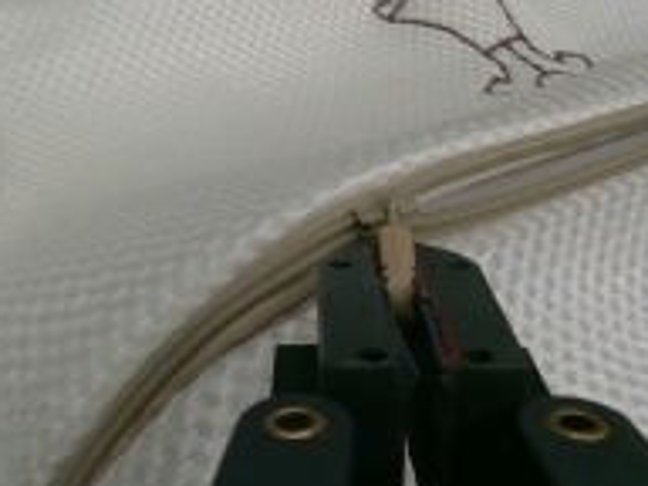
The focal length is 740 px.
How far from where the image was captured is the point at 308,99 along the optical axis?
23.5 centimetres

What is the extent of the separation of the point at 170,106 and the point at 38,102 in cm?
3.7

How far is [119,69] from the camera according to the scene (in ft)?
0.73

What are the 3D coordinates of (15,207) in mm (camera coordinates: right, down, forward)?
(-79, -9, 187)

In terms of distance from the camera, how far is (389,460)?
0.256 ft

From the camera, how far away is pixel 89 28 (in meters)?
0.23

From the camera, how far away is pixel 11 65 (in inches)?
8.42

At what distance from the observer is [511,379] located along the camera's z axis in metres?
0.08

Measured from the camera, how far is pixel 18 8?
22.7 cm

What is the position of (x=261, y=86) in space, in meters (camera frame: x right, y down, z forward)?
(-0.020, -0.050, 0.234)

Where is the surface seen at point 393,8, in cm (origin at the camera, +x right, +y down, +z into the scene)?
(2.4, -8.3, 26.1)

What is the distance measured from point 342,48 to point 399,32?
23 mm

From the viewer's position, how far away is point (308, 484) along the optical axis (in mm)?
64

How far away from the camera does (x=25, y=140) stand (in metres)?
0.20
